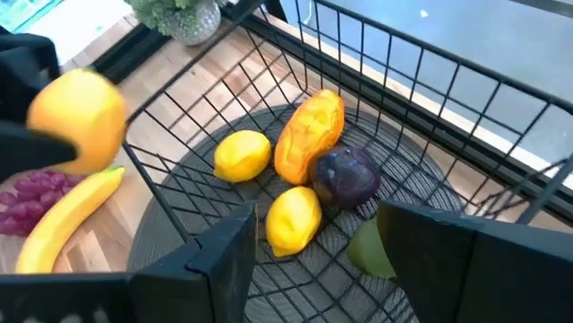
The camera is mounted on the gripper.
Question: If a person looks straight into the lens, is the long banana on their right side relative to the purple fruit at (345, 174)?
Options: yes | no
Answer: yes

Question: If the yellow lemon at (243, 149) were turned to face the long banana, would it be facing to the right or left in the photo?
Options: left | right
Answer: left

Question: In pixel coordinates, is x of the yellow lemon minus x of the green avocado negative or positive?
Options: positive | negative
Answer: negative

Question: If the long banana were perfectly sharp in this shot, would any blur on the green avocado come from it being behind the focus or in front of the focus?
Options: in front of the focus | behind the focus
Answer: in front of the focus

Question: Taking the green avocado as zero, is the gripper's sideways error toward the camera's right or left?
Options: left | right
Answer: left

